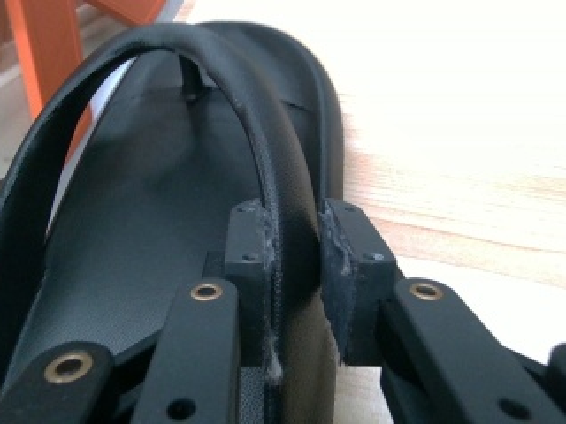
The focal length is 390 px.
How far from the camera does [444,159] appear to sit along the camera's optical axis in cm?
17.1

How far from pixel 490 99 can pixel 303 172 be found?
0.134m

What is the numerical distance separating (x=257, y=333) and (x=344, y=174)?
0.364 feet

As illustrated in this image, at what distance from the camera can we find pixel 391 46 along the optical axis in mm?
210

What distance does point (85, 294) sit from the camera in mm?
157

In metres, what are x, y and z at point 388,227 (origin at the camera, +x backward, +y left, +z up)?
(-0.159, -0.043, -0.006)

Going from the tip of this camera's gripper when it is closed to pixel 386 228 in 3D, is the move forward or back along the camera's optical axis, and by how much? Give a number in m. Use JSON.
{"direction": "forward", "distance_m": 0.047}

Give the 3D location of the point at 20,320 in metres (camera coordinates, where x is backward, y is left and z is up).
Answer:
(-0.161, 0.115, -0.048)

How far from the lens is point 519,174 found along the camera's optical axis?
0.534 ft

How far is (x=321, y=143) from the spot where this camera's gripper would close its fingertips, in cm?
6.1

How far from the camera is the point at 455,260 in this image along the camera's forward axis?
149 millimetres

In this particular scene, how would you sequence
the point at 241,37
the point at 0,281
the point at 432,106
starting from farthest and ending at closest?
the point at 241,37 > the point at 432,106 > the point at 0,281

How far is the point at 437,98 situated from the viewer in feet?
0.619

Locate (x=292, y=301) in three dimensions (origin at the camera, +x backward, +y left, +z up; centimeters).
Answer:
(-8.4, -0.2, -1.9)

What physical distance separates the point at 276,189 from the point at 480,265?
99 mm

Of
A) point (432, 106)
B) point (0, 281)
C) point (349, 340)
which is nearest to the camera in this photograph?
point (349, 340)

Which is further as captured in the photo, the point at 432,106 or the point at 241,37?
the point at 241,37

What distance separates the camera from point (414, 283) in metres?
0.073

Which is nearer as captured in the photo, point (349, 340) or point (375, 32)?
point (349, 340)

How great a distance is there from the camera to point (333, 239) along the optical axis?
0.085 meters

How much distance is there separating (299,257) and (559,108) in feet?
0.518

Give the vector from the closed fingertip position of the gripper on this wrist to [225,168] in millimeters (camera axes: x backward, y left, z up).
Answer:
(-54, 28, 25)

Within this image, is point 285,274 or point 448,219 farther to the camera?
point 448,219

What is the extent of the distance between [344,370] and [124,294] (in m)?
0.088

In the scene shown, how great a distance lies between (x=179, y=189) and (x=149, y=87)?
64 millimetres

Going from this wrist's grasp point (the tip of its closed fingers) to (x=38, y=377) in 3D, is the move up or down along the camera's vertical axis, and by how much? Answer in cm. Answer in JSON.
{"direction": "down", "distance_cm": 1.7}

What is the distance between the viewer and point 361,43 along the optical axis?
215 mm
